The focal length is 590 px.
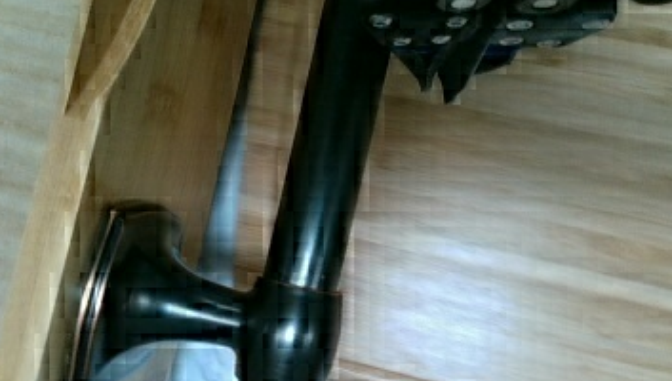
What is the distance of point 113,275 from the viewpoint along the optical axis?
136 millimetres

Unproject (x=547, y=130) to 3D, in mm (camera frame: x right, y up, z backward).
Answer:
(81, 23, -228)

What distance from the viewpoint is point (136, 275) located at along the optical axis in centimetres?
13.7

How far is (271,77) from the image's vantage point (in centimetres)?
23.1

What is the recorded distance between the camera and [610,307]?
222 mm

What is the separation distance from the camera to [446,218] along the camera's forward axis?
228mm

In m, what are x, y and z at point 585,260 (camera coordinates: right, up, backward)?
(0.094, -0.026, -0.224)

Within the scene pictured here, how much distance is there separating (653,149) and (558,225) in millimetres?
45

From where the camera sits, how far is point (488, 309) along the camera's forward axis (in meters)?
0.226

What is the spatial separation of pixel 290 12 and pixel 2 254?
148 millimetres

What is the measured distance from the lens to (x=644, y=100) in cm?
22.5

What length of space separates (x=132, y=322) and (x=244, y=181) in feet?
0.331

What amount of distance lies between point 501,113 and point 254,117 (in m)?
0.097

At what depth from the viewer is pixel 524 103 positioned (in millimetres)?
229

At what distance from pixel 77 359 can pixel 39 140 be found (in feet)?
0.421

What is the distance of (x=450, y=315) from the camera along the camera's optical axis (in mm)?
227

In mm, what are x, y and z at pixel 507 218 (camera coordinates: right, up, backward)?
(66, -11, -227)

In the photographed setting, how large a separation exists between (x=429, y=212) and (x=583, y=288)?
0.064m
